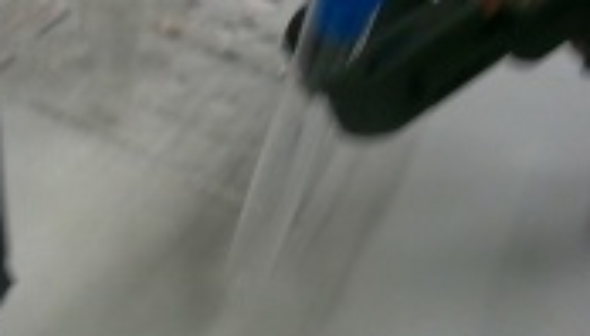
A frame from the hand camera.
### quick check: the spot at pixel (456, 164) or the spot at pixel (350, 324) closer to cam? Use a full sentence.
Of the spot at pixel (456, 164) and the spot at pixel (350, 324), nearest the camera position is the spot at pixel (350, 324).

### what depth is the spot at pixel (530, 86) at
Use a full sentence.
The camera is separated from the spot at pixel (530, 86) by 41.1 centimetres.

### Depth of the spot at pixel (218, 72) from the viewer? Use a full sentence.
The spot at pixel (218, 72) is at a depth of 27.4 centimetres.

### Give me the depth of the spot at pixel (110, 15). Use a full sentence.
The distance from the camera to the spot at pixel (110, 15) is 27.0 centimetres.

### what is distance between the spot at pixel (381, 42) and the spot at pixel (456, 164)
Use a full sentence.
The real-world distance between the spot at pixel (381, 42) and the spot at pixel (456, 164) is approximately 19.4 centimetres.

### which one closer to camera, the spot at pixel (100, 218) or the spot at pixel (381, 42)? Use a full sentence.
Out of the spot at pixel (100, 218) and the spot at pixel (381, 42), closest to the camera is the spot at pixel (381, 42).

